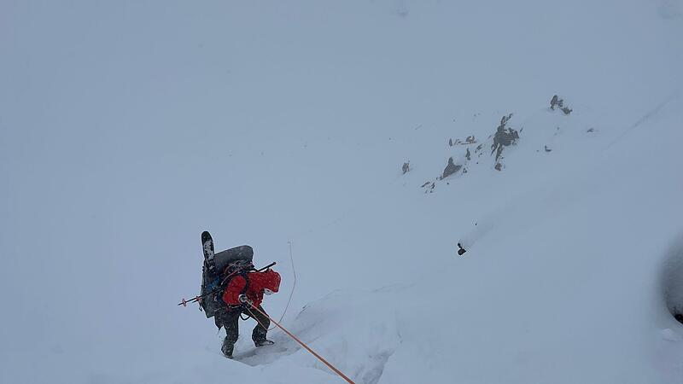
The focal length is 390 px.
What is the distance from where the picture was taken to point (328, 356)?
513 centimetres

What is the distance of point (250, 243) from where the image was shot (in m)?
23.0

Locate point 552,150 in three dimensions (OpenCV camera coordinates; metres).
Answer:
(9.54, -1.87, 17.64)

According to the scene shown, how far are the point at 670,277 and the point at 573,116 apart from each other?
1974 centimetres

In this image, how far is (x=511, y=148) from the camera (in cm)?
1942

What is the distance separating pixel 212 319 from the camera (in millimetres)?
18828

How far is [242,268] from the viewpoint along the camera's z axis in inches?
237

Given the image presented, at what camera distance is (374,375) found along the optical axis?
436cm

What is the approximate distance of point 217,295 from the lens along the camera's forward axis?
5.96 m

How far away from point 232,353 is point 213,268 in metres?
1.43

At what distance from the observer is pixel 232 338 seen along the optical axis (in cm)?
613

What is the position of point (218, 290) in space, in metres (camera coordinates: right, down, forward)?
(-1.87, 1.50, 5.94)

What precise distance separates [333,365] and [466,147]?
21.4 meters

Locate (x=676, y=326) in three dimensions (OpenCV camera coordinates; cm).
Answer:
(239, 96, 279)

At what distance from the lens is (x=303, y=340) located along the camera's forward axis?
6.34 metres
